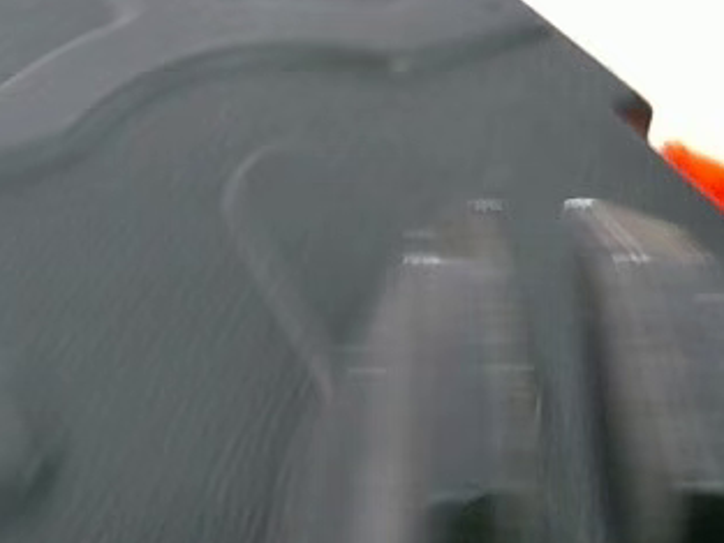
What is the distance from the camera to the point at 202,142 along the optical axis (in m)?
0.16

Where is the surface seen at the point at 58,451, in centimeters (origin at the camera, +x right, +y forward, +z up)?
(-4.0, 12.9, -2.4)

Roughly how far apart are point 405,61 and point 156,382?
0.268 ft

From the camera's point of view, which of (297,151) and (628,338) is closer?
(628,338)

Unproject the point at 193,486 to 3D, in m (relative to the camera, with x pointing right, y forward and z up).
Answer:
(-0.022, 0.125, -0.028)

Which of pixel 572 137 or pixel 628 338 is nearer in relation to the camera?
pixel 628 338

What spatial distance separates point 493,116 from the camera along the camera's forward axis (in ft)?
0.55

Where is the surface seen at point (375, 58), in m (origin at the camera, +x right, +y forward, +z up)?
(0.003, 0.177, 0.042)

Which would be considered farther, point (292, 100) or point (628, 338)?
point (292, 100)

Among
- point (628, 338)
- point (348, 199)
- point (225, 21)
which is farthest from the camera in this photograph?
point (225, 21)

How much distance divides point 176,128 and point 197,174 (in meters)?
0.01

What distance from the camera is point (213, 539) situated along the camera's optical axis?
121mm

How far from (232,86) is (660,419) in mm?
123

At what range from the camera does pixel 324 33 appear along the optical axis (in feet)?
0.59

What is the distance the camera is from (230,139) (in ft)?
0.52

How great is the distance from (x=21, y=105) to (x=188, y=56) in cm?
3.0

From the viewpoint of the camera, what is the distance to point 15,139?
158mm

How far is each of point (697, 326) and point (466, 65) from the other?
11.9 centimetres

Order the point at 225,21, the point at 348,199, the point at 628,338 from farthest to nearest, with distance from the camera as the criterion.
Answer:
the point at 225,21, the point at 348,199, the point at 628,338

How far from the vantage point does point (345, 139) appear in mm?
160

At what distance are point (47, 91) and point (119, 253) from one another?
0.133 feet

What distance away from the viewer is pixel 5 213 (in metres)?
0.15

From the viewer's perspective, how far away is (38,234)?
14.9 cm
